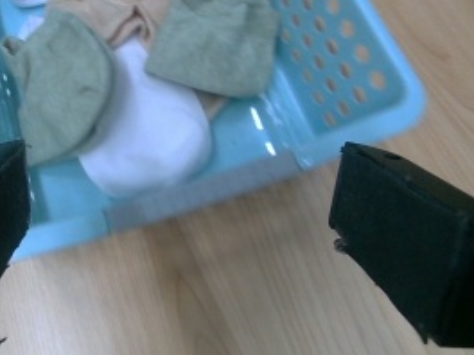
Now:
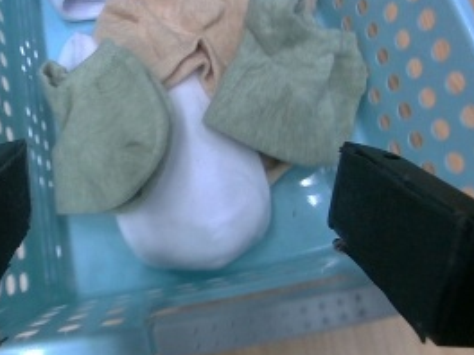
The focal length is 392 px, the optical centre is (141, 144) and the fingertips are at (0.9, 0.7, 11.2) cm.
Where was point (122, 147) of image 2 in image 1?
[76, 94]
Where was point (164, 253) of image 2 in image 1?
[123, 183]
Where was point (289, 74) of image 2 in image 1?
[211, 23]
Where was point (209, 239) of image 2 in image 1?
[159, 165]
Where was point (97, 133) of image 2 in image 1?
[54, 86]
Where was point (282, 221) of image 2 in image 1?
[224, 150]
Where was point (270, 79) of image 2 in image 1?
[195, 29]
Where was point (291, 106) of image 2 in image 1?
[215, 48]
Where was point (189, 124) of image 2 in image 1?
[133, 75]
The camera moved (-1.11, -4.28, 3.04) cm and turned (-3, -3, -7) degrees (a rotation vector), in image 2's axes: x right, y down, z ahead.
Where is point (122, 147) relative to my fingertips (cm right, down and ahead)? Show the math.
Match in image 1: (76, 94)
Lens distortion: small
With the camera's turn undone = (76, 94) rotated by (3, 3, 7) degrees = (104, 67)
Shift in y = 67 - 147 = -80 px
Pixels from centre = 67 - 144 = -77 px
Depth = (focal length × move down - pixels from centre × move ahead) / shift = (392 × (-4.28) - (-77) × 3.04) / (-80) = (-1677.76 - (-234.08)) / (-80) = -1443.68 / (-80) = 18.0 cm
Right of the camera = (x - centre x) × depth / focal length = (122 - 141) × 18.0 / 392 = -0.9 cm
Down from the camera = (y - centre y) × depth / focal length = (147 - 144) × 18.0 / 392 = 0.1 cm
Offset = (right, down, depth) - fingertips = (-0.9, 0.1, 18.0) - (0.9, 0.7, 11.2) = (-1.8, -0.6, 6.8) cm
Between the fingers? no
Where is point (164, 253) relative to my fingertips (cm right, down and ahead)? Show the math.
Match in image 1: (123, 183)
Lens distortion: small
With the camera's turn undone = (123, 183) rotated by (3, 3, 7) degrees = (140, 161)
Shift in y = 161 - 253 = -92 px
Pixels from centre = 161 - 144 = 17 px
Depth = (focal length × move down - pixels from centre × move ahead) / shift = (392 × (-4.28) - 17 × 3.04) / (-92) = (-1677.76 - 51.68) / (-92) = -1729.44 / (-92) = 18.8 cm
Right of the camera = (x - centre x) × depth / focal length = (164 - 141) × 18.8 / 392 = 1.1 cm
Down from the camera = (y - centre y) × depth / focal length = (253 - 144) × 18.8 / 392 = 5.2 cm
Offset = (right, down, depth) - fingertips = (1.1, 5.2, 18.8) - (0.9, 0.7, 11.2) = (0.2, 4.5, 7.6) cm
Between the fingers? no
